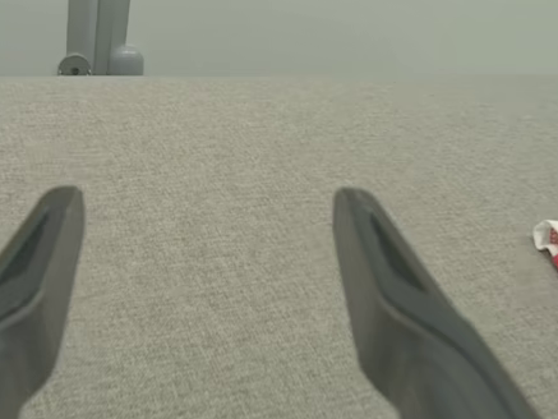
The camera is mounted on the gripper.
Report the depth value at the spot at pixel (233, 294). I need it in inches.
8.9 inches.
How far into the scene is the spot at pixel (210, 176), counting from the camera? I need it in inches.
11.1 inches.
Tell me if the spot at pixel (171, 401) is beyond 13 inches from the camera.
No.
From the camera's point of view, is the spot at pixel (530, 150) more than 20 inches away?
No.
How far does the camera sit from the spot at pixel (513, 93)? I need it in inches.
19.3 inches.
